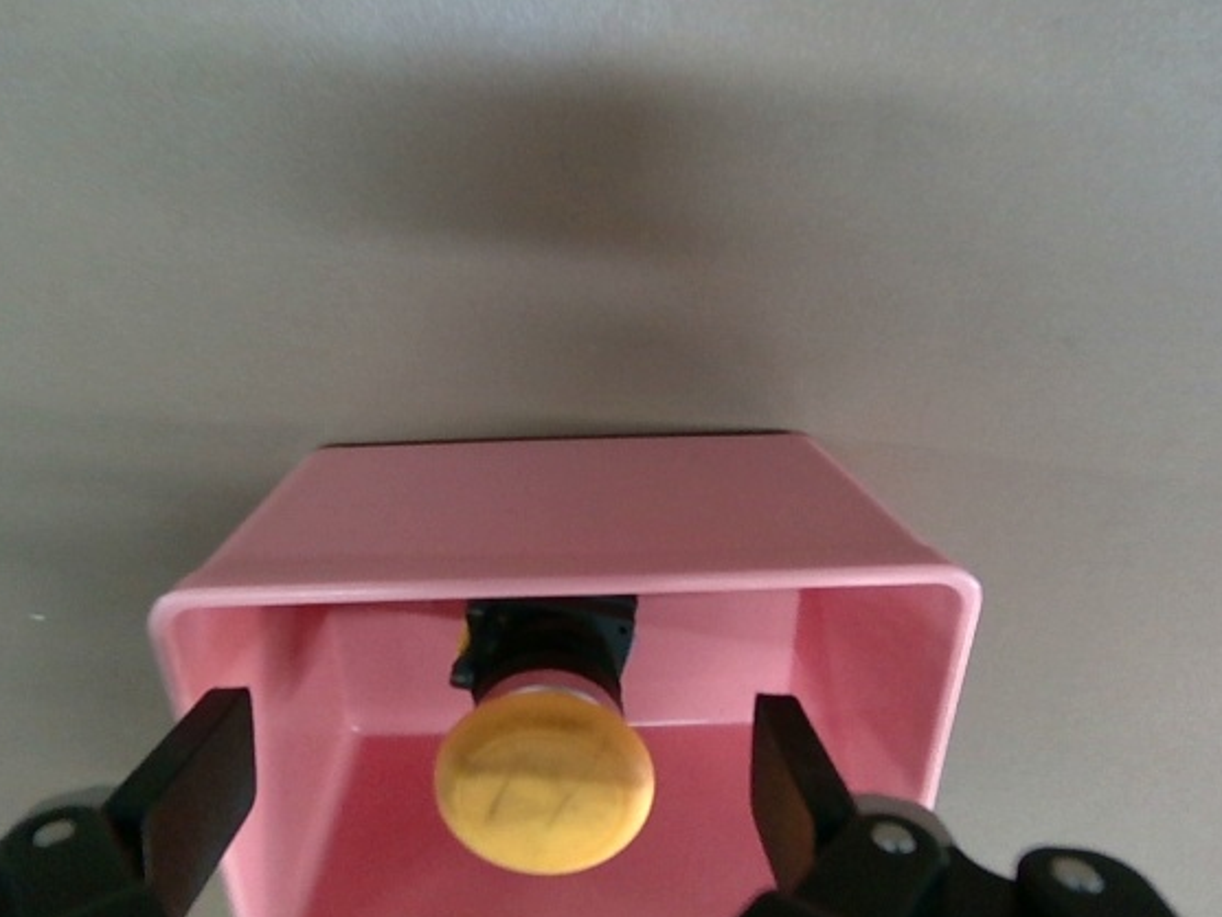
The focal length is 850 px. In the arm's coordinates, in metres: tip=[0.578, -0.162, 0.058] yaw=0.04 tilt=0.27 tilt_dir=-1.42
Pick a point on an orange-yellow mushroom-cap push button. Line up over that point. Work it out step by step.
Orange-yellow mushroom-cap push button: pixel (542, 790)
Spot straight below the gripper: (511, 713)
Offset right in the picture ≈ 0.006 m
Offset up in the picture ≈ 0.001 m
Picture right, in the arm's axes = (cos(yaw), sin(yaw)) = (cos(0.04), sin(0.04)) = (0.999, 0.040)
Picture up, in the arm's axes = (-sin(yaw), cos(yaw)) = (-0.040, 0.999)
Move = offset right × picture right + offset up × picture up = 0.006 × (0.999, 0.040) + 0.001 × (-0.040, 0.999) = (0.006, 0.001) m
Target = tip + move = (0.578, -0.162) + (0.006, 0.001) = (0.584, -0.161) m
Distance to move = √(0.006² + 0.001²) = 0.006 m
Already lined up (within 0.02 m)? 0.006 < 0.02, so yes
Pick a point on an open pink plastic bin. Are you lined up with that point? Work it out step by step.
Open pink plastic bin: pixel (562, 534)
Spot straight below the gripper: (511, 713)
Offset right in the picture ≈ 0.010 m
Offset up in the picture ≈ 0.033 m
Picture right, in the arm's axes = (cos(yaw), sin(yaw)) = (cos(0.04), sin(0.04)) = (0.999, 0.040)
Picture up, in the arm's axes = (-sin(yaw), cos(yaw)) = (-0.040, 0.999)
Move = offset right × picture right + offset up × picture up = 0.010 × (0.999, 0.040) + 0.033 × (-0.040, 0.999) = (0.009, 0.033) m
Target = tip + move = (0.578, -0.162) + (0.009, 0.033) = (0.587, -0.129) m
Distance to move = √(0.009² + 0.033²) = 0.034 m
Lined up (within 0.02 m)? 0.034 ≥ 0.02, so no
